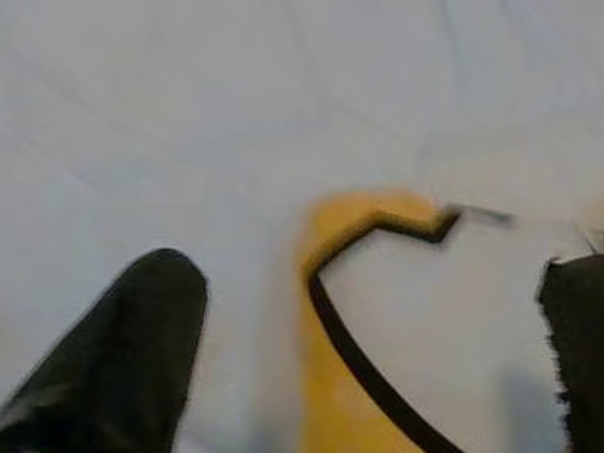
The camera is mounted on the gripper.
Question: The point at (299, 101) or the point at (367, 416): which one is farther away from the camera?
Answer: Probably the point at (299, 101).

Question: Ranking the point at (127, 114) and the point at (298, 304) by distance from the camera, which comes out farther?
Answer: The point at (127, 114) is the farther one.

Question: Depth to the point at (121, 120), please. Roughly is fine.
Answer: Maybe 8 in.

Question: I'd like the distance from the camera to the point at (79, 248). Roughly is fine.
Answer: Depth: 8 in.

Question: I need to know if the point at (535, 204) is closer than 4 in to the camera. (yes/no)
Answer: no

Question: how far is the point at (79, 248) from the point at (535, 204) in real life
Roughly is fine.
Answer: It's about 6 in.

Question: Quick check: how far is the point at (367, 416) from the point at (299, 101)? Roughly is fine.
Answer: Approximately 5 in.

